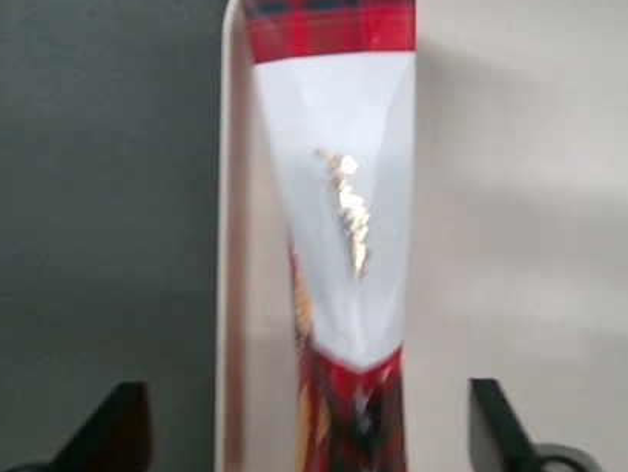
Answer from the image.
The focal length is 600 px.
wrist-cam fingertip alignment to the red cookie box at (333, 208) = Right: 0.9 cm and up: 5.4 cm.
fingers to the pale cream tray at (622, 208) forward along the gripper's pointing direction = 9.0 cm.
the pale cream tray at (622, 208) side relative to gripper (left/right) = Right.
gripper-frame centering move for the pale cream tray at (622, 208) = Right: 12.7 cm and up: 3.5 cm.
